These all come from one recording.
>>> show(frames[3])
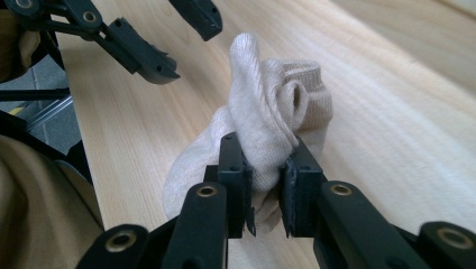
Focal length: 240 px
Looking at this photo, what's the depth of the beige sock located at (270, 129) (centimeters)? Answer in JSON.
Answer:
{"value_cm": 8.1}
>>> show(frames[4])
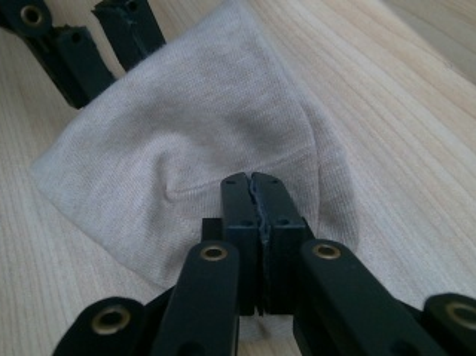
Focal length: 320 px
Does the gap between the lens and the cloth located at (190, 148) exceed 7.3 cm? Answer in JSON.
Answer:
{"value": true}
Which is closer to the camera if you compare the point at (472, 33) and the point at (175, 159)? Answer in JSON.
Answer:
{"value": "point at (175, 159)"}
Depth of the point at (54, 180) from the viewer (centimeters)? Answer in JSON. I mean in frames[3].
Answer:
{"value_cm": 21.3}
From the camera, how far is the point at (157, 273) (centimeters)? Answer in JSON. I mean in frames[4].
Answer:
{"value_cm": 9.2}
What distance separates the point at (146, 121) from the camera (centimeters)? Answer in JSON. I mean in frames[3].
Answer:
{"value_cm": 19.8}
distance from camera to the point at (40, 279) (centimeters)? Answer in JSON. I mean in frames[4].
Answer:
{"value_cm": 11.0}
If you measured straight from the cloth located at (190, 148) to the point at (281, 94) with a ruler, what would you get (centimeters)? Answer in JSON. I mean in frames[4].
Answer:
{"value_cm": 2.9}
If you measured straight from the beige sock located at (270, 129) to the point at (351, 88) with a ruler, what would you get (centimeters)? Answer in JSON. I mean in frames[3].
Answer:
{"value_cm": 10.4}
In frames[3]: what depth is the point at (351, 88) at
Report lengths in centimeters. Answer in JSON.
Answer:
{"value_cm": 15.9}
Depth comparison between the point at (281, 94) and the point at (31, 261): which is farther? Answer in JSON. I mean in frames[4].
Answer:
{"value": "point at (31, 261)"}
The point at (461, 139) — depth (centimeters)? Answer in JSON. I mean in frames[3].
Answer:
{"value_cm": 13.0}
